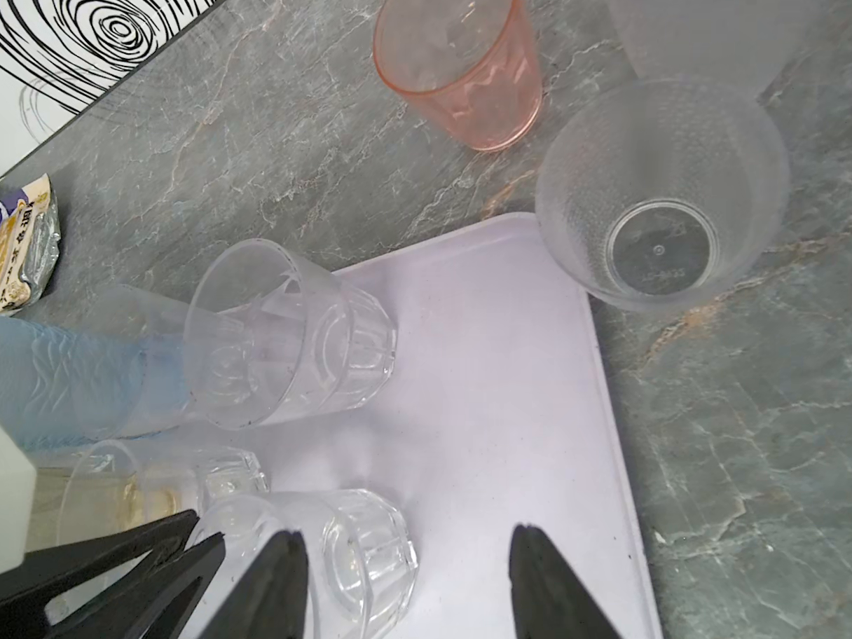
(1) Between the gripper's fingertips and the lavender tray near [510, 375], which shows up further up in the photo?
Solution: the lavender tray near [510, 375]
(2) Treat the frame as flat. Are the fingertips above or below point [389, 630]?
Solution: above
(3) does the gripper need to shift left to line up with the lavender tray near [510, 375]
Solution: no
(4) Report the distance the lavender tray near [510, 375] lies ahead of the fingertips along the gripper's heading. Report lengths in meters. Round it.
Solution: 0.13 m
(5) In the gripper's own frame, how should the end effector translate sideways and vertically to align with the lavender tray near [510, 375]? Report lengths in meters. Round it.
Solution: 0.05 m to the right, 0.06 m down
